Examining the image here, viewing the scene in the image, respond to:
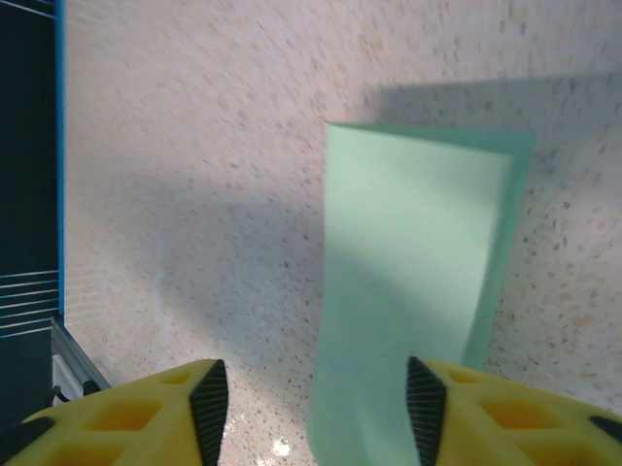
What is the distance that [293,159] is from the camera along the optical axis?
247 mm

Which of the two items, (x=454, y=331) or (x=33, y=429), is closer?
(x=33, y=429)

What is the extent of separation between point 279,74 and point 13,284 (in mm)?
670

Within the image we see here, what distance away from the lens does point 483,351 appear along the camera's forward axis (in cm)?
17.0

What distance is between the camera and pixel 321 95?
0.23 m

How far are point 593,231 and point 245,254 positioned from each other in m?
0.21

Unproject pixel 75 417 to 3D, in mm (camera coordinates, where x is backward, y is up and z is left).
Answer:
(-64, -31, 40)

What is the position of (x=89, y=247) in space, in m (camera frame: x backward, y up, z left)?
(-0.537, -0.014, 0.317)

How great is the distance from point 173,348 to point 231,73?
0.861ft

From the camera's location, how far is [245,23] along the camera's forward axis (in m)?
0.27

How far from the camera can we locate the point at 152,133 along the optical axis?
38.4cm

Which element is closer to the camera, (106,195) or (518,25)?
(518,25)

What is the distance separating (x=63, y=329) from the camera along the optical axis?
666 mm

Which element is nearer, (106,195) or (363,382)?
(363,382)

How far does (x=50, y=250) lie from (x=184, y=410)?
76.8cm

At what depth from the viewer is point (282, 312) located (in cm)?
26.2

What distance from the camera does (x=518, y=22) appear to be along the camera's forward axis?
0.15 m
